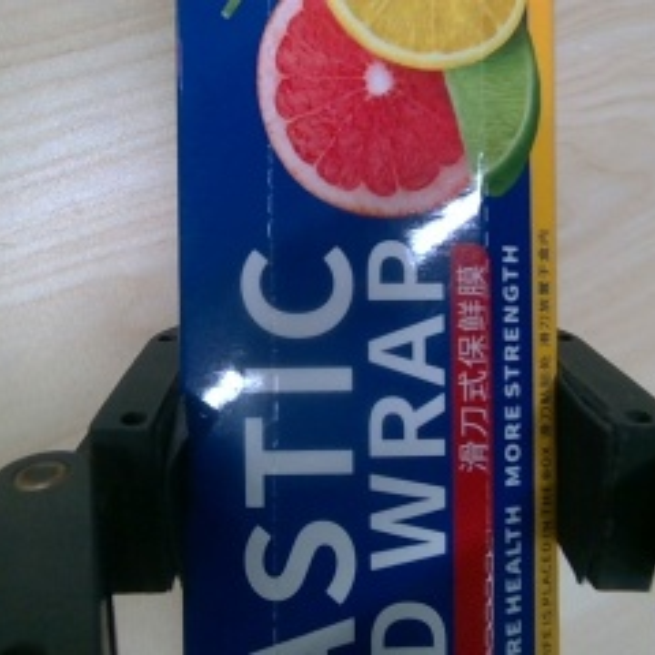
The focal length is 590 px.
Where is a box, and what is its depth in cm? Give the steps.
Position in the image: (369, 170)
Edge pixels: (181, 327), (555, 327)
Size in pixels = 555 - 181 = 374 px
Actual size ≈ 5.2 cm
Distance from the camera = focal length × actual size / size in pixels = 590 × 5.2 / 374 = 8.2 cm
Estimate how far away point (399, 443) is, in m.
0.081
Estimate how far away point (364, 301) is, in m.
0.082
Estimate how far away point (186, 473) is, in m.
0.081
